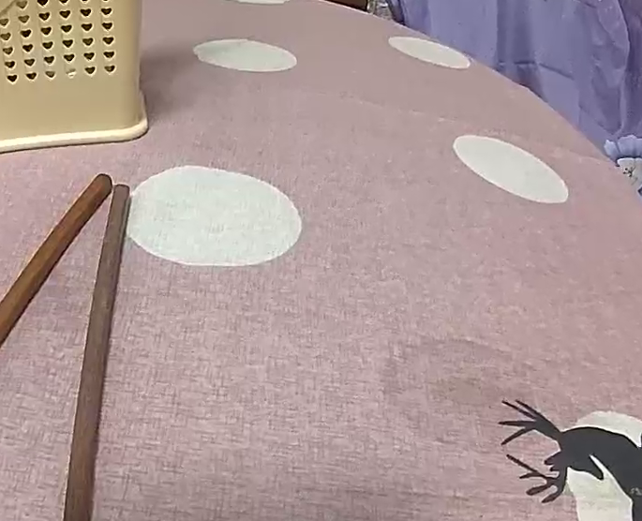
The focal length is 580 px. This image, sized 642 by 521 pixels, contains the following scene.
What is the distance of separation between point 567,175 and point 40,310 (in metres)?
0.309

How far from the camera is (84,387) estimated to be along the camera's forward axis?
151 millimetres

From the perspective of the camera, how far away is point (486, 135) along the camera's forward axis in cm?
35.3

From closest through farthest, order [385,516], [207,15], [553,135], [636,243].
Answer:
1. [385,516]
2. [636,243]
3. [553,135]
4. [207,15]

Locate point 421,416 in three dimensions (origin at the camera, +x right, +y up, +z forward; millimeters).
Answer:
(32, -45, 169)

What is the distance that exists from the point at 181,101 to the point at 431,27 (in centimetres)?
52.6

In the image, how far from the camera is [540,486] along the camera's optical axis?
158 millimetres

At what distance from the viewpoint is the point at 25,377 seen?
0.149 meters

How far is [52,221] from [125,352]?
76mm

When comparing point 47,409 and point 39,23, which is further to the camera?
point 39,23

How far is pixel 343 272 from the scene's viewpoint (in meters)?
0.214

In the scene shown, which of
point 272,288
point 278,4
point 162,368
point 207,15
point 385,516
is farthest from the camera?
point 278,4

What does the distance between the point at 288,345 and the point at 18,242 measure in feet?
0.354

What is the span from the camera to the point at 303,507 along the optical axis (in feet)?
0.450

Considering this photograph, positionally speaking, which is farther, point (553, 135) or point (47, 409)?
point (553, 135)

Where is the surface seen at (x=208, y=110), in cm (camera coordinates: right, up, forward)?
(-5.7, 8.3, 30.5)

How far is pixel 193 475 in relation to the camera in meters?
0.137

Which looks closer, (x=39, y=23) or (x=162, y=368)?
(x=162, y=368)

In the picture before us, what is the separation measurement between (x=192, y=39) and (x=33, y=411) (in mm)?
334

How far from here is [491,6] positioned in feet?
2.312

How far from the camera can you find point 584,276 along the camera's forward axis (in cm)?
25.3

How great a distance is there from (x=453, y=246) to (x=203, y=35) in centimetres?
27.4

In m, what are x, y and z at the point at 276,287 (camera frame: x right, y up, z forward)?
(-0.015, -0.009, 0.200)
